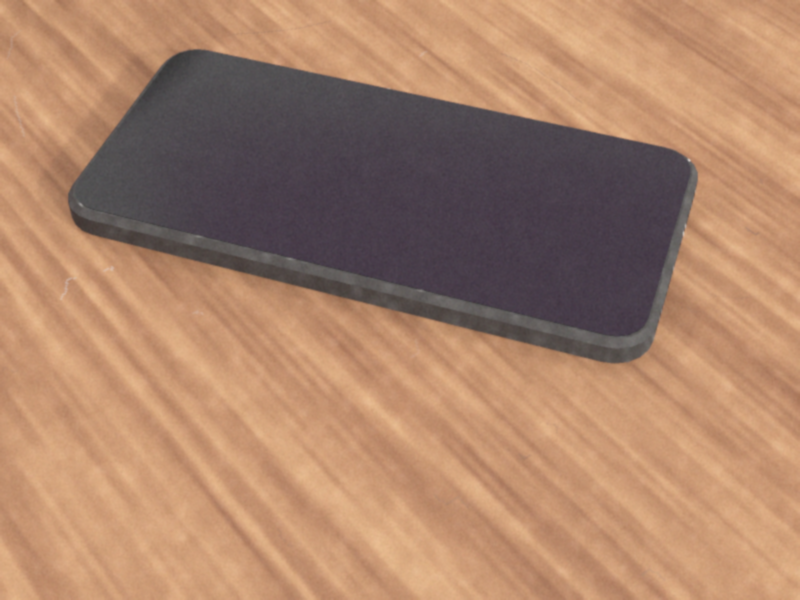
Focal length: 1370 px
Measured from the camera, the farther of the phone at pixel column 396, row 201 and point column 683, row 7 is point column 683, row 7.
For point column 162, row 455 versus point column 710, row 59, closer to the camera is point column 162, row 455.
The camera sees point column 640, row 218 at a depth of 12.4 inches.
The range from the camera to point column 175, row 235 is 12.3 inches.
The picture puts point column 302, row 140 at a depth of 13.2 inches.
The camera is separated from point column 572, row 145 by 13.1 inches.
